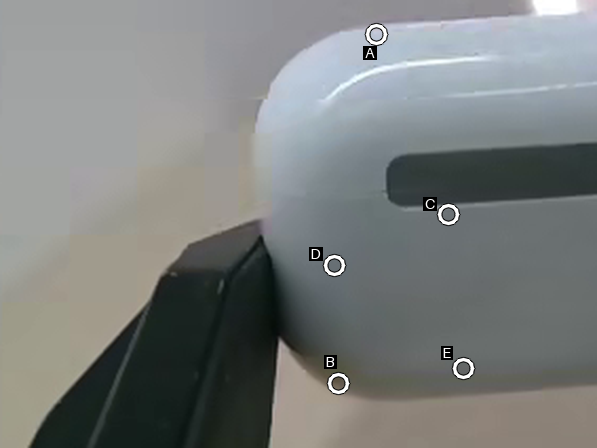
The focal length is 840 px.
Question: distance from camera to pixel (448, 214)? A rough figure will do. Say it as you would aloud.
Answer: eighty-two millimetres

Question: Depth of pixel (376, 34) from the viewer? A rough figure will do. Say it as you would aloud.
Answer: eighty-five millimetres

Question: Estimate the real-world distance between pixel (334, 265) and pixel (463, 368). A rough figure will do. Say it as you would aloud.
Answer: nineteen millimetres

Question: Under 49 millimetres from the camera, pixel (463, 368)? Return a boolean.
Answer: false

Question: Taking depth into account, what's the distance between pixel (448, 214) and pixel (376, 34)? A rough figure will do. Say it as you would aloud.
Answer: twenty millimetres

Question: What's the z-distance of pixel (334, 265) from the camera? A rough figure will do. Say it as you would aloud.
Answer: eighty-six millimetres

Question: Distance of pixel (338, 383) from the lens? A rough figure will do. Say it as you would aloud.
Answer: ninety-five millimetres

